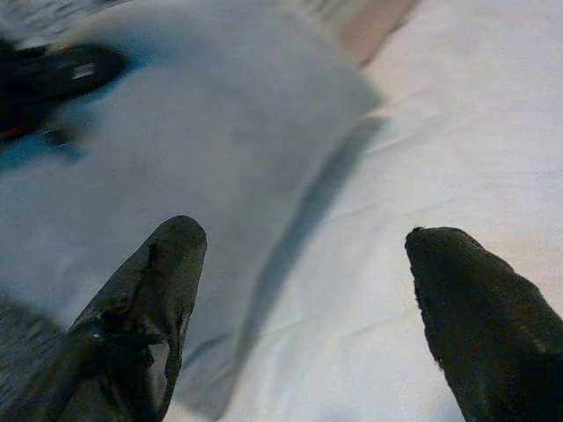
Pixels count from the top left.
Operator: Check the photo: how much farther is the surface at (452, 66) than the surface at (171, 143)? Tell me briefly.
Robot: by 252 mm
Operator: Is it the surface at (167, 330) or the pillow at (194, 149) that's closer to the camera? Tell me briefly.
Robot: The surface at (167, 330) is closest.
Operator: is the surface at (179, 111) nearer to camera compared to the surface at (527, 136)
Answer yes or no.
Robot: yes
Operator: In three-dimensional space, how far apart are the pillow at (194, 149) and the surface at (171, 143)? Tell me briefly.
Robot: 17 mm
